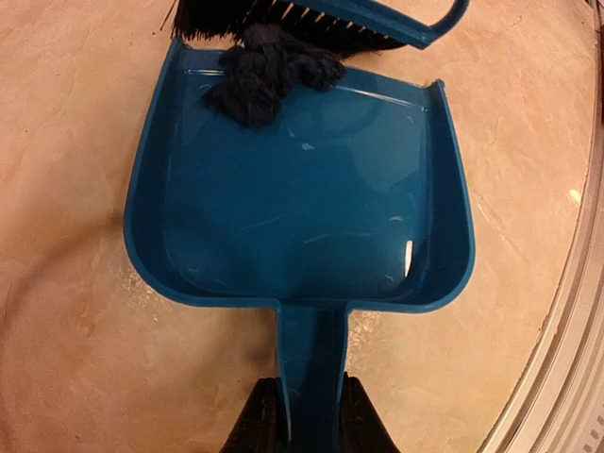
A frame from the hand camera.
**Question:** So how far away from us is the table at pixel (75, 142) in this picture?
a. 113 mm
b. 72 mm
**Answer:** a

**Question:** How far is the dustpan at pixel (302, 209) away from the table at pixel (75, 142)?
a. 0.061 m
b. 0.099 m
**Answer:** b

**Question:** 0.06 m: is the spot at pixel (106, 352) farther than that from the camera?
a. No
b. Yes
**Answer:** b

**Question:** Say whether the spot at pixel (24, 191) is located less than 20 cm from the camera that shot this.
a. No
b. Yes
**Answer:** b

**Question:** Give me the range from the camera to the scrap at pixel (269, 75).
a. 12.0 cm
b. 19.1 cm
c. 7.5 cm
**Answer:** a

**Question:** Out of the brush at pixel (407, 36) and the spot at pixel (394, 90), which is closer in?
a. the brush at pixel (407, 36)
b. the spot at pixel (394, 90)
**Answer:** a

